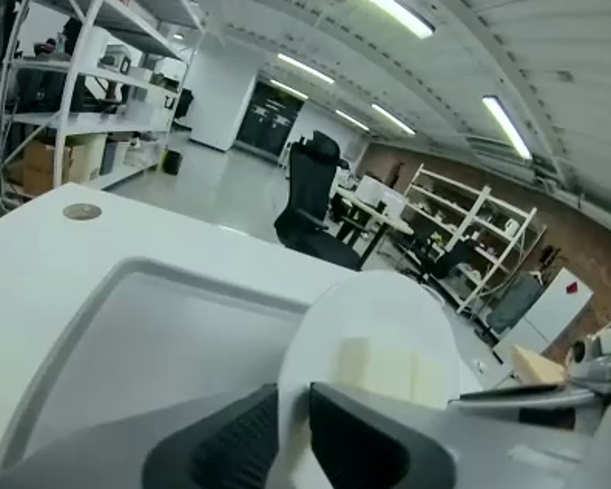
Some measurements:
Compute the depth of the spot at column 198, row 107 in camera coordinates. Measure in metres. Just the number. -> 4.999
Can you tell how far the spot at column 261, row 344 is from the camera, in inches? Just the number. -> 7.5
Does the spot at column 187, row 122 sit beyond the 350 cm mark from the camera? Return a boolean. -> true
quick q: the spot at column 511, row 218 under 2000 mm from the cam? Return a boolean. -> false
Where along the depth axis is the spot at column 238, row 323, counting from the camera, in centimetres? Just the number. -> 20.0
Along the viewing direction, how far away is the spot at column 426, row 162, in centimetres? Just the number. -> 518.3
